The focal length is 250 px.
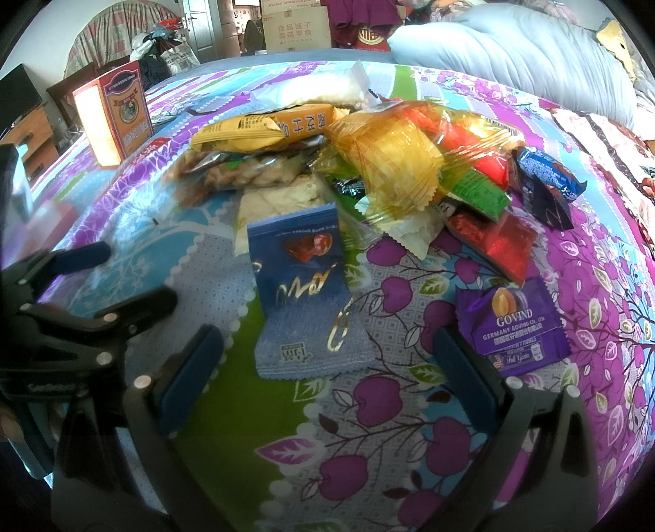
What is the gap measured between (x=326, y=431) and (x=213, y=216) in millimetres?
149

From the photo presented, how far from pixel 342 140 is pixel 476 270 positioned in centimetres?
9.7

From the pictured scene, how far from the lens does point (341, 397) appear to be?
0.088 meters

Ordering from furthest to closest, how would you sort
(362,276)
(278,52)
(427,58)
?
1. (278,52)
2. (427,58)
3. (362,276)

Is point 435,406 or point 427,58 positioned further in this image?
point 427,58

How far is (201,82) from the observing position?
523 millimetres

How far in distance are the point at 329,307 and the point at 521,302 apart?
3.86 inches

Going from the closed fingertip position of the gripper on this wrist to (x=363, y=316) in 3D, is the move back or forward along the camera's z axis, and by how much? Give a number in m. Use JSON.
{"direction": "back", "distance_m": 0.019}

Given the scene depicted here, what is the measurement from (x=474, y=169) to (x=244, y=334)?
166 millimetres

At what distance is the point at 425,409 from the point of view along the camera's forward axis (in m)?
0.081

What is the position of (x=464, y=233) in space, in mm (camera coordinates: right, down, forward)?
(78, -14, 123)

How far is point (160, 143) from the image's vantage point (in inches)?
9.51

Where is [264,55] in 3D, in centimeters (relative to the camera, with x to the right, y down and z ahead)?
(-23.8, -83.8, 76.2)

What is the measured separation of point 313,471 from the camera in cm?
6.6

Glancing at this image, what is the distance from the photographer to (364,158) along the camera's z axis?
9.1cm

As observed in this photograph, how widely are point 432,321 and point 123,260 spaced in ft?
0.666

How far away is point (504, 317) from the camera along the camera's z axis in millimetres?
93

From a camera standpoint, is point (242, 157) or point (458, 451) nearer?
point (458, 451)

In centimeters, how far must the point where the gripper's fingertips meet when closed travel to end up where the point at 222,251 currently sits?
7.5

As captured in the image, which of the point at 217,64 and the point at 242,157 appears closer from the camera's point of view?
the point at 242,157

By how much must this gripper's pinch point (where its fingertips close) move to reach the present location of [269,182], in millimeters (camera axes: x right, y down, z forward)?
(-35, -86, 24)

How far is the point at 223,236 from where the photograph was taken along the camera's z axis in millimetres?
150

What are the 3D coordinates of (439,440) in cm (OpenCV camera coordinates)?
(4.5, 7.0, 7.0)

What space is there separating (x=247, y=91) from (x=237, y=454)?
1.634 ft

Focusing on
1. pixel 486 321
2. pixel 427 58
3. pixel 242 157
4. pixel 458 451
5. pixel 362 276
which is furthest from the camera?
pixel 427 58

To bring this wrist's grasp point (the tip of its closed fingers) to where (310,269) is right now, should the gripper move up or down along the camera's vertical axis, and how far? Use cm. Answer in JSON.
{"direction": "up", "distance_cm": 3.2}

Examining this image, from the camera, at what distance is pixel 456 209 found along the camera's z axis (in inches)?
5.12
